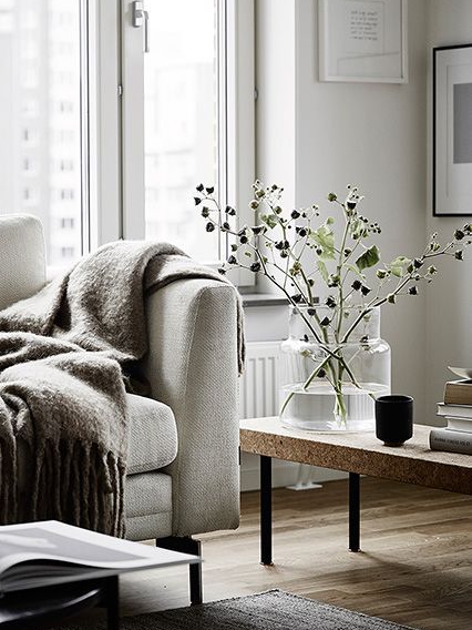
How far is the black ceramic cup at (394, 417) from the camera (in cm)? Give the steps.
Edges: (394, 394), (394, 447)
Physical size ≈ 12.0 cm
Size in pixels = 447 − 394 = 53 px
Focal length ≈ 1280 px
Depth = focal length × physical size ÷ size in pixels = 1280 × 12.0 ÷ 53 = 289.8 cm
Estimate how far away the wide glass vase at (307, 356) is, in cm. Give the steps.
Edges: (372, 312), (372, 430)
Physical size ≈ 29.3 cm
Size in pixels = 430 − 312 = 118 px
Depth = focal length × physical size ÷ size in pixels = 1280 × 29.3 ÷ 118 = 317.8 cm
